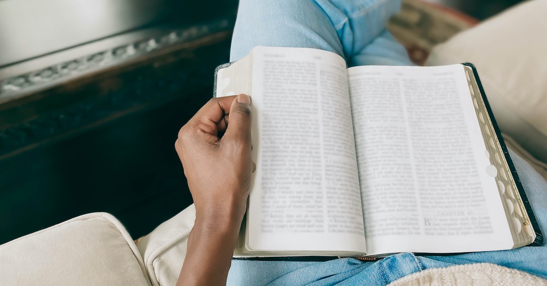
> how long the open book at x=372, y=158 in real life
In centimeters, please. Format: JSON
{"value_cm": 33.4}
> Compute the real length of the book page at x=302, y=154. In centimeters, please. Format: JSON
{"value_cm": 19.6}
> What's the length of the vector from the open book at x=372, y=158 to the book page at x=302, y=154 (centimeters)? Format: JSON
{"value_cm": 7.9}
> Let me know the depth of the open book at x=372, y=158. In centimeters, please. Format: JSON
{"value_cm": 43.3}
